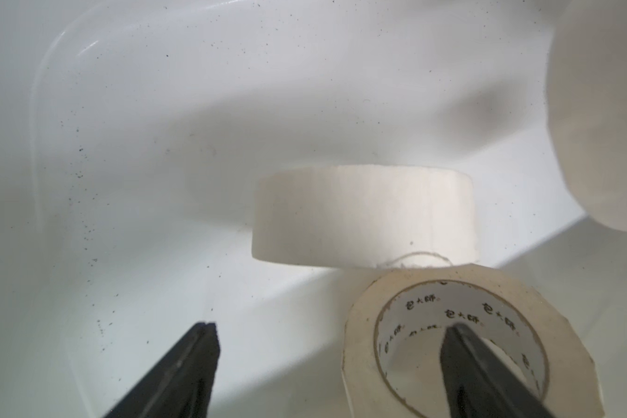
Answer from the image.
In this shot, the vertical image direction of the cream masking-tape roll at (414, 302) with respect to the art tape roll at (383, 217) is down.
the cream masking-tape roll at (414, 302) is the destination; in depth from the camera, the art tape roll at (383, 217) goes farther
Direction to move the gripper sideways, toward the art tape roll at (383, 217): right.
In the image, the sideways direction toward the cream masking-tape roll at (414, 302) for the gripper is right.
